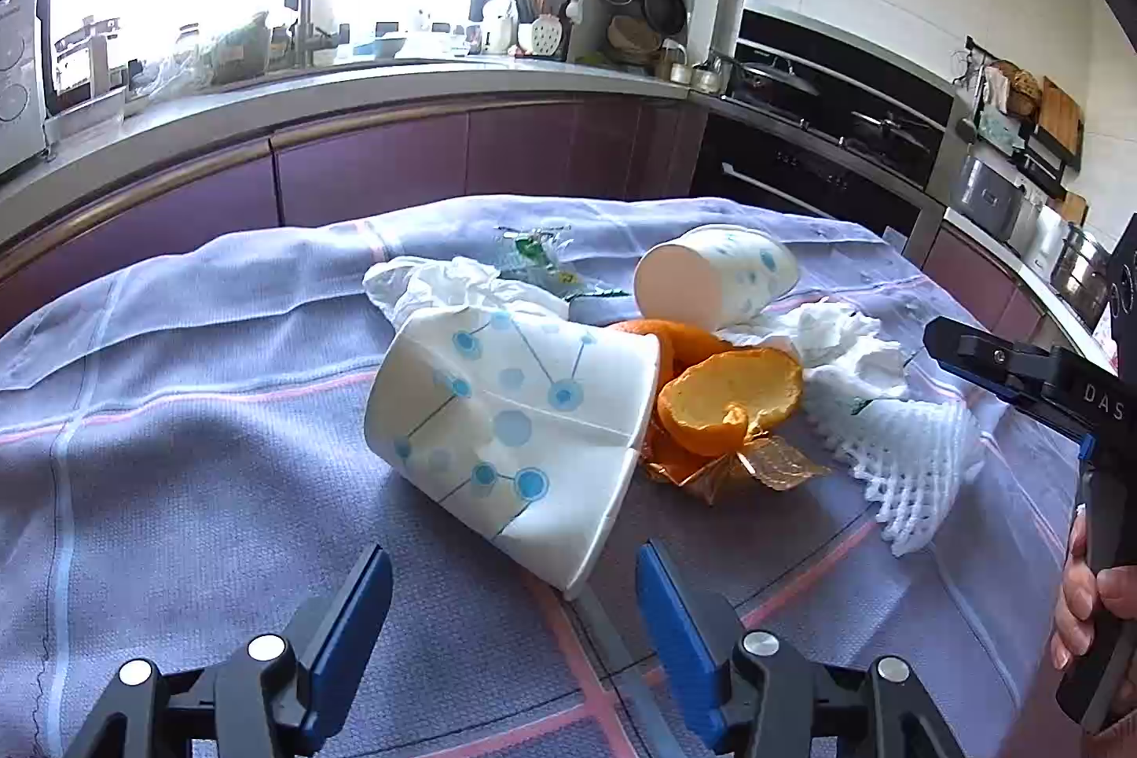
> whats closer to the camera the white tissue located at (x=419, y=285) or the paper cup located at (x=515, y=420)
The closer one is the paper cup.
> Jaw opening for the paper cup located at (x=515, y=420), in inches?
Probably around 3.0in.
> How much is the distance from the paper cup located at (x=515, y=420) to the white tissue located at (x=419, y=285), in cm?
The distance is about 8.7cm.
